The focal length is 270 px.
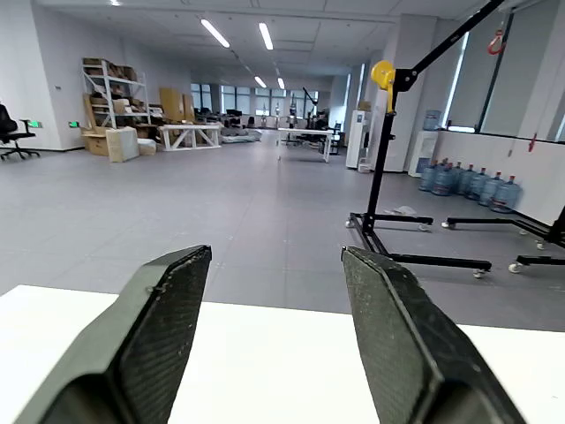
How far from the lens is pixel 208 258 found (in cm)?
10.1

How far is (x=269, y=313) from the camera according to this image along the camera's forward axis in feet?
1.486

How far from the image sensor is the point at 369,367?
0.254ft

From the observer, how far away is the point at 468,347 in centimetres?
5.8

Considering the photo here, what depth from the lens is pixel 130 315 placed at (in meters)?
0.059

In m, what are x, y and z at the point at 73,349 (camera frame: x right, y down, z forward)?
(-0.044, 0.025, 0.056)

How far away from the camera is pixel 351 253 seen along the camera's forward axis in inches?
3.68

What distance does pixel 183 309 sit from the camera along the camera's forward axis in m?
0.076

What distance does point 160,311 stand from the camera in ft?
0.211

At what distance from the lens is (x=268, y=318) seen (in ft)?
1.449
